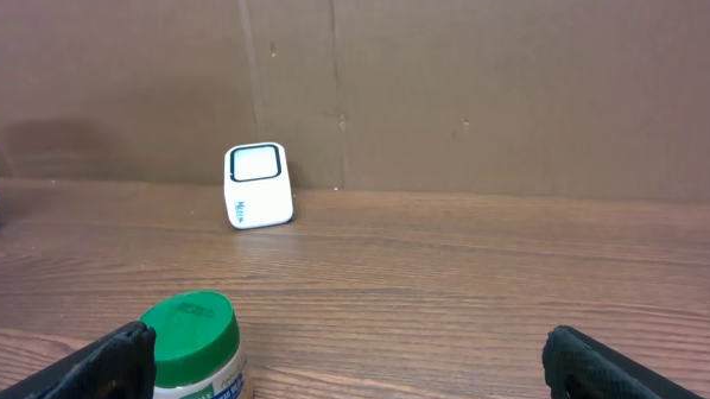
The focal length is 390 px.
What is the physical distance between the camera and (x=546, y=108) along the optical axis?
21.34 inches

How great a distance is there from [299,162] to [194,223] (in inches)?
7.81

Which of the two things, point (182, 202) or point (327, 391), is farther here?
point (182, 202)

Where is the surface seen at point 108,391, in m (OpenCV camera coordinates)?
(-0.050, 0.039, 0.078)

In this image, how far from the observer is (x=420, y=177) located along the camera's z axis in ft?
2.06

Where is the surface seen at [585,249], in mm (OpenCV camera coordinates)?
(276, 60, 452)

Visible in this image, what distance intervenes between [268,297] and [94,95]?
1.878 ft

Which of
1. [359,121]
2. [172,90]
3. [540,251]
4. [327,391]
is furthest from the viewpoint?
[172,90]

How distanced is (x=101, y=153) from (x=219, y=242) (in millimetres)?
426

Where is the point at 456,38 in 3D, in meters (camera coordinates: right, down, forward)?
(0.141, -0.223, 0.533)

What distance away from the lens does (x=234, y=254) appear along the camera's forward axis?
19.29 inches

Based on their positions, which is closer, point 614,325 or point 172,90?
point 614,325

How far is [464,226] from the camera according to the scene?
20.48 inches

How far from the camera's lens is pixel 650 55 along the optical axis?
48.8cm

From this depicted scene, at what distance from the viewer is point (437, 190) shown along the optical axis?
2.067 ft

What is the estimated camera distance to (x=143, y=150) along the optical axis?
0.73 m

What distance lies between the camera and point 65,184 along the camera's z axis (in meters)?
0.77

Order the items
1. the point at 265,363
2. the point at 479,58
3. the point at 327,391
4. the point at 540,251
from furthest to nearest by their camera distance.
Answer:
the point at 479,58 → the point at 540,251 → the point at 265,363 → the point at 327,391

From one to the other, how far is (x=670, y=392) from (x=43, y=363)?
444 mm

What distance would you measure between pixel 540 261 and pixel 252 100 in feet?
1.62

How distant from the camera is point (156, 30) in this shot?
2.063 feet

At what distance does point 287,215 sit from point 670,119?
1.774ft
